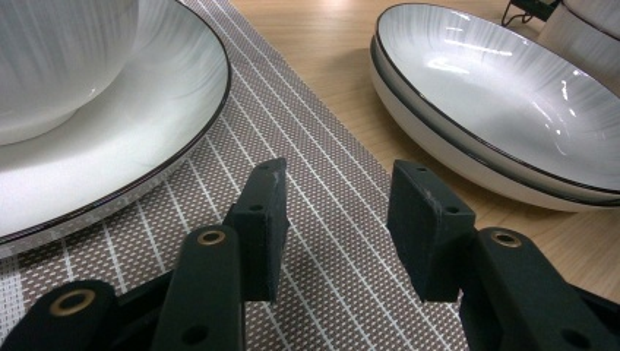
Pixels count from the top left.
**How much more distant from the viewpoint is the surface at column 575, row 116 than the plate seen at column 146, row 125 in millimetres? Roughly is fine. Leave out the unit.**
82

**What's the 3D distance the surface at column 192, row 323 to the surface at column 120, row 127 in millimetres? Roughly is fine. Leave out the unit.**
121

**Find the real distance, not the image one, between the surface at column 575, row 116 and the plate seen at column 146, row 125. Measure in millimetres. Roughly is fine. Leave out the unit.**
277

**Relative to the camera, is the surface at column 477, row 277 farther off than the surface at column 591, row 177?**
no

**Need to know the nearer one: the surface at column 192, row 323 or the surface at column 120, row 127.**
surface at column 192, row 323

